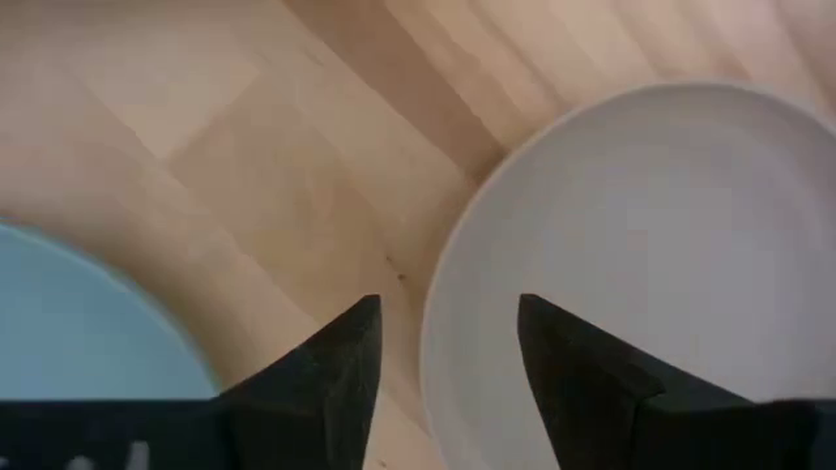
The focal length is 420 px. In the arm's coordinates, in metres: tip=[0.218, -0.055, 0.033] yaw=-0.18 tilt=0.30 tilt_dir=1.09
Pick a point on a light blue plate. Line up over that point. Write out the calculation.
Light blue plate: pixel (94, 345)
Spot straight below the gripper: (433, 278)
Offset right in the image ~ -0.118 m
Offset up in the image ~ -0.021 m
Image right, in the arm's axes = (cos(yaw), sin(yaw)) = (cos(-0.18), sin(-0.18)) = (0.984, -0.179)
Image up, in the arm's axes = (-sin(yaw), cos(yaw)) = (0.179, 0.984)
Move = offset right * image right + offset up * image up = -0.118 * (0.984, -0.179) + (-0.021) * (0.179, 0.984) = (-0.120, 0.000) m
Target = tip + move = (0.218, -0.055) + (-0.120, 0.000) = (0.098, -0.055) m
Distance to move = sqrt((-0.120)**2 + 0.000**2) = 0.120 m
Already lined up (within 0.02 m)? 0.120 >= 0.02, so no
